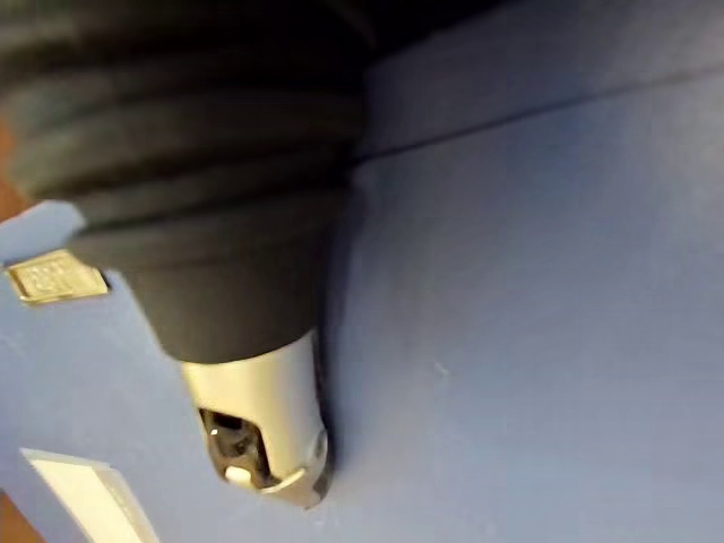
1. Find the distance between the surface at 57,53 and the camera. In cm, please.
About 7.7 cm.
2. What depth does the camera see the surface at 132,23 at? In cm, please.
About 7.3 cm.
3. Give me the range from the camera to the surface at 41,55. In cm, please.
About 7.7 cm.
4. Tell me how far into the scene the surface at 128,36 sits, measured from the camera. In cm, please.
About 7.4 cm.
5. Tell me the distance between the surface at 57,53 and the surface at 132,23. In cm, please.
About 2.2 cm.
